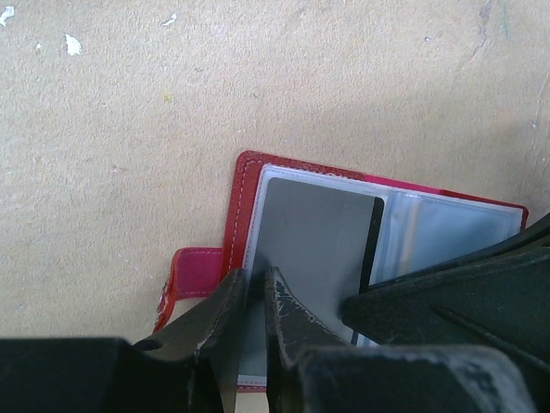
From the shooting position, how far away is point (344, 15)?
159 millimetres

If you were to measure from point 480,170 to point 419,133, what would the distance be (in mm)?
43

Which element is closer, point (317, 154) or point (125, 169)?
point (125, 169)

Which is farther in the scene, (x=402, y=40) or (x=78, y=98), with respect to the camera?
(x=402, y=40)

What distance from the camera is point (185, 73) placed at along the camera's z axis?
143 mm

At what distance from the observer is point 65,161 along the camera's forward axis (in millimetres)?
133

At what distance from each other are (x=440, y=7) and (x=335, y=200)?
107 millimetres

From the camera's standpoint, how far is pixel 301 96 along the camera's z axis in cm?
15.7

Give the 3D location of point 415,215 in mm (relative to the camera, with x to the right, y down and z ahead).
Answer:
(66, 4, 170)

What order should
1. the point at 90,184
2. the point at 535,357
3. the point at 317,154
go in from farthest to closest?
the point at 317,154 → the point at 90,184 → the point at 535,357

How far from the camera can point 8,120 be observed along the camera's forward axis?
12.7cm

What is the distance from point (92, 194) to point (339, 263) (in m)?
0.106

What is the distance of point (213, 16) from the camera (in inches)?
5.67

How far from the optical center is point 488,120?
0.610ft

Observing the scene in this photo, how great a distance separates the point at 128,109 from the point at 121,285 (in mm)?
69

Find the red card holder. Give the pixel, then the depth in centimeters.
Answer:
(242,188), 15.1 centimeters

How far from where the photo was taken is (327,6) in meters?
0.157

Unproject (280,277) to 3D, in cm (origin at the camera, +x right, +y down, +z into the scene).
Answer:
(0.2, 2.6, 13.2)

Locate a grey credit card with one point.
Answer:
(312,239)
